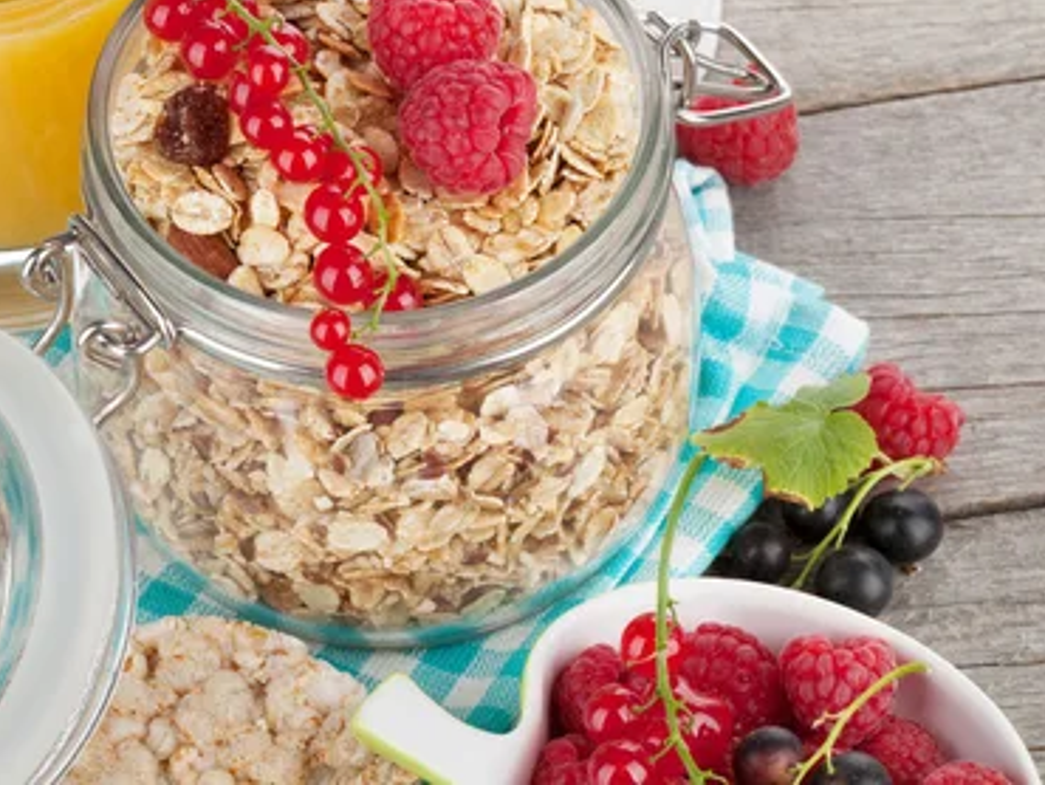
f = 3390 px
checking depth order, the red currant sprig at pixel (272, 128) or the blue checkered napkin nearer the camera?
the red currant sprig
